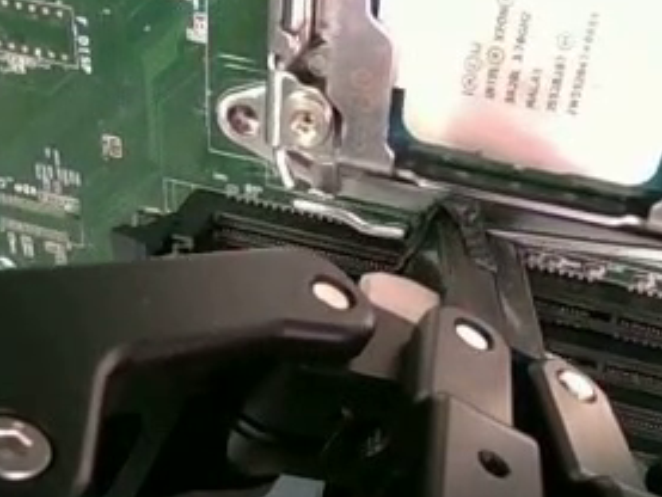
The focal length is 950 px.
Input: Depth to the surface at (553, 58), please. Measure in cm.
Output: about 13.3 cm
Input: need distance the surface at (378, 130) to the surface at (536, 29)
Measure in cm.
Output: about 2.9 cm
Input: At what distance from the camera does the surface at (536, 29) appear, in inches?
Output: about 5.2 in
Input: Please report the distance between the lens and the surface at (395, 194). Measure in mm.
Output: about 158 mm
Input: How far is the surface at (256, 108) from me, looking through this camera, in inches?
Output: about 6.3 in
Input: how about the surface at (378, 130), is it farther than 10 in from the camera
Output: no
